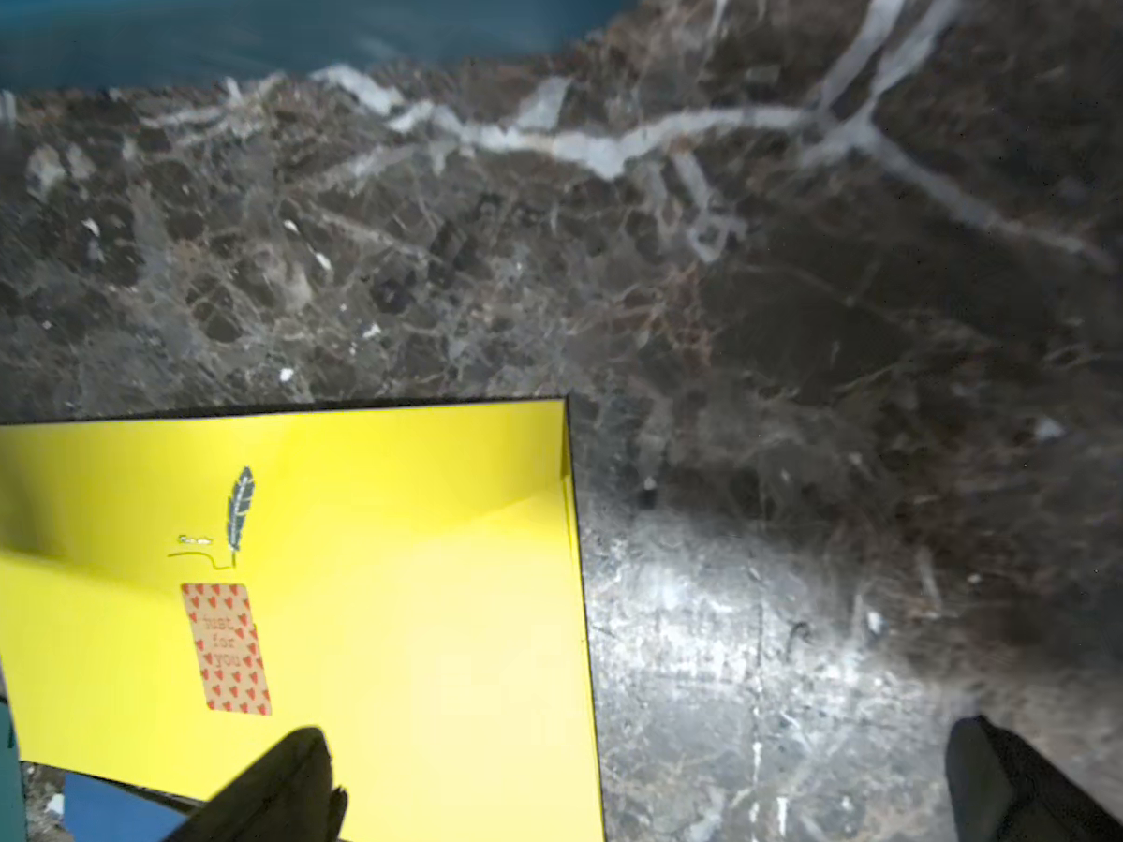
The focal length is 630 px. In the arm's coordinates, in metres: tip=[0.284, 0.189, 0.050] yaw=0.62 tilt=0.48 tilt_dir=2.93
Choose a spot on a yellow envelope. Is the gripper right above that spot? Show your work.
Yellow envelope: pixel (385, 527)
Going straight down, the gripper lands at: (707, 629)
Error right in the picture ≈ -0.081 m
Error up in the picture ≈ 0.011 m
Picture right, in the arm's axes = (cos(yaw), sin(yaw)) = (cos(0.62), sin(0.62)) = (0.814, 0.581)
Picture up, in the arm's axes = (-sin(yaw), cos(yaw)) = (-0.581, 0.814)
Move = error right × picture right + error up × picture up = -0.081 × (0.814, 0.581) + 0.011 × (-0.581, 0.814) = (-0.072, -0.038) m
Goal = tip + move = (0.284, 0.189) + (-0.072, -0.038) = (0.212, 0.151) m
Length of the move = √((-0.072)² + (-0.038)²) = 0.081 m
Lined up (within 0.02 m)? 0.081 ≥ 0.02, so no
